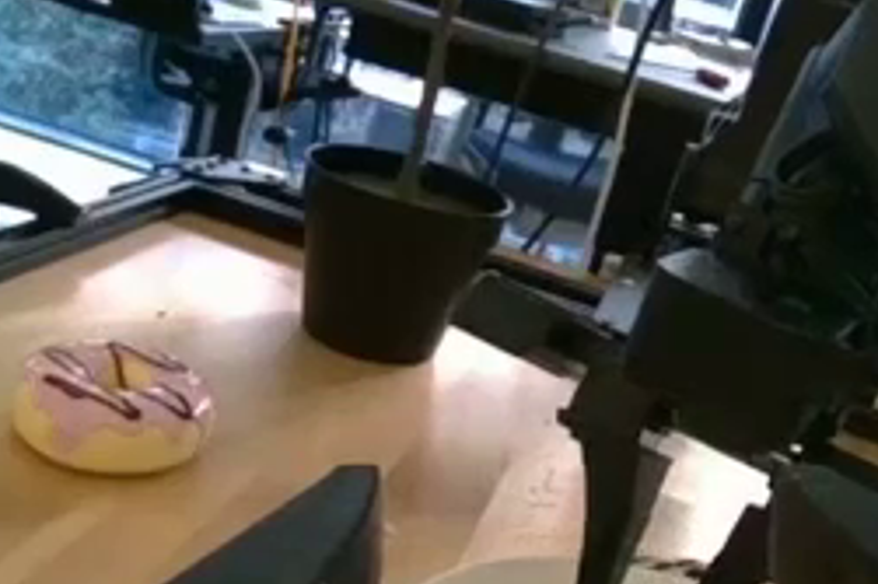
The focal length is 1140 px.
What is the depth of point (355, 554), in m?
0.091
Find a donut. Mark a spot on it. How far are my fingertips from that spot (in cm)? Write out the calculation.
Where the fingertips would meet: pixel (560, 522), depth ≈ 11.0 cm
Donut: pixel (113, 403), depth ≈ 43.2 cm
Forward = object depth - fingertip depth = 43.2 - 11.0 = 32.2 cm
Right of the fingertips ≈ -14.0 cm
Down from the fingertips ≈ 1.1 cm
Total distance = √(forward² + right² + down²) = √(32.2² + (-14.0)² + 1.1²) = 35.1 cm
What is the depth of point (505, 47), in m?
1.025
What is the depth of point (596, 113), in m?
1.045
